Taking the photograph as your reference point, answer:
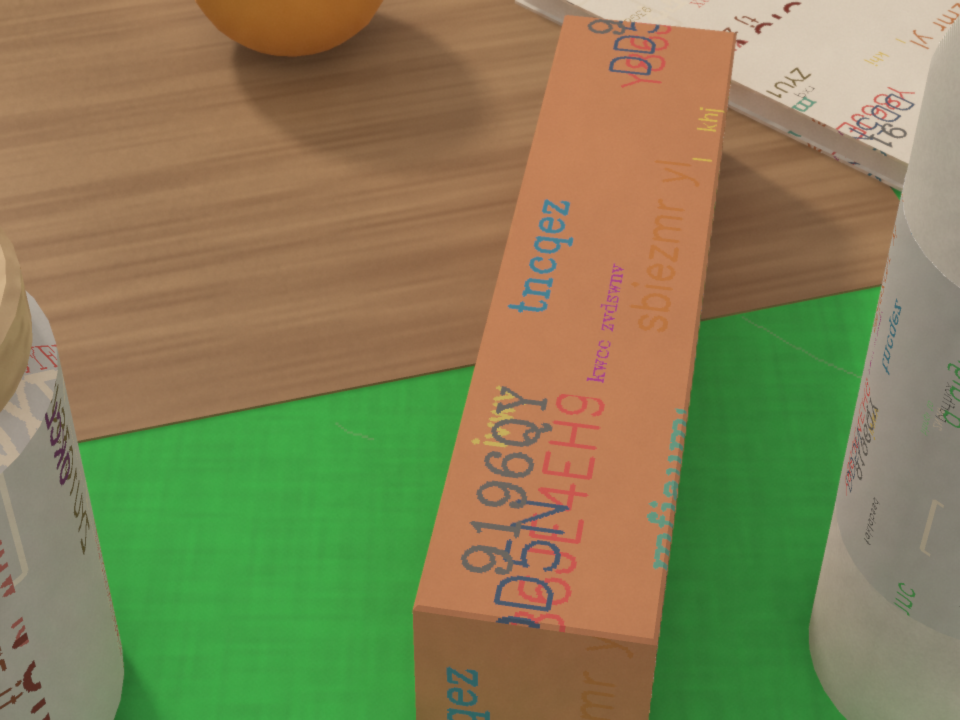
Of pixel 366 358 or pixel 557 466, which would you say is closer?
pixel 557 466

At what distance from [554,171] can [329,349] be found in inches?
2.70

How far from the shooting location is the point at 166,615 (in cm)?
37.5

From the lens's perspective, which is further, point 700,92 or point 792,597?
point 700,92

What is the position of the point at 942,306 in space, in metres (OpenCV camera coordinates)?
(0.072, -0.008, 0.282)

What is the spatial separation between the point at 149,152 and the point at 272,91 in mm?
42

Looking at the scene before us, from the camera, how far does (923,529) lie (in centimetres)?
31.1

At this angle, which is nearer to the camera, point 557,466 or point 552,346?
point 557,466

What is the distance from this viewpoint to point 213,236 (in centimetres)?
46.1

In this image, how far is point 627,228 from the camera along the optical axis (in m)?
0.41

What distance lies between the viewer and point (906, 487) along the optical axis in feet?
1.01

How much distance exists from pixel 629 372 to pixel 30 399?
0.431ft

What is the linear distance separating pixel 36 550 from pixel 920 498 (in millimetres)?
149

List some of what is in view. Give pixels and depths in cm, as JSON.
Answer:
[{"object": "box", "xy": [580, 391], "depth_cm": 36.7}]

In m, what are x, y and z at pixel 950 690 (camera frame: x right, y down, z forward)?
(0.087, 0.061, 0.332)

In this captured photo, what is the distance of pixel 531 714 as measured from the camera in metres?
0.34

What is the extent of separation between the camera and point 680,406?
364 millimetres

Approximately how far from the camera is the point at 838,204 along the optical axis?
47.2cm
